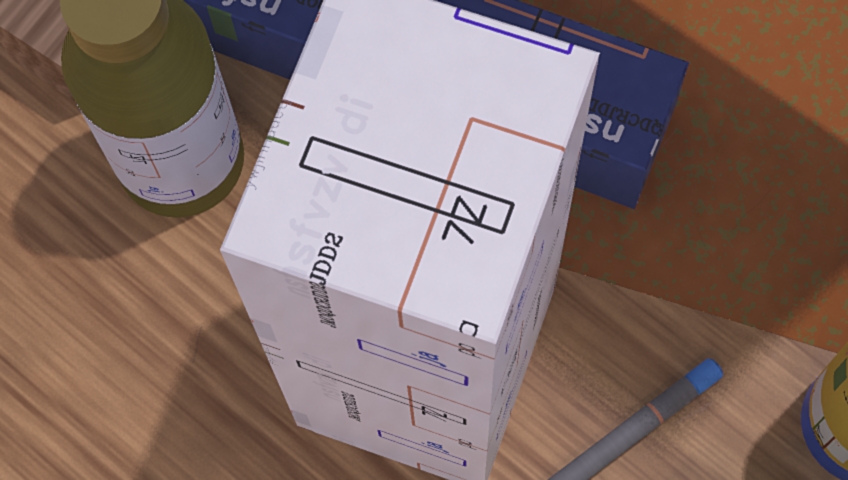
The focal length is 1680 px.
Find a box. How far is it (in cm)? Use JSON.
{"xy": [411, 225], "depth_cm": 39.5}
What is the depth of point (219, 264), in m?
0.60
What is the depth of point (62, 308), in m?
0.60
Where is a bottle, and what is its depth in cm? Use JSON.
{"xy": [154, 101], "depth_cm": 51.9}
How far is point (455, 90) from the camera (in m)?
0.41
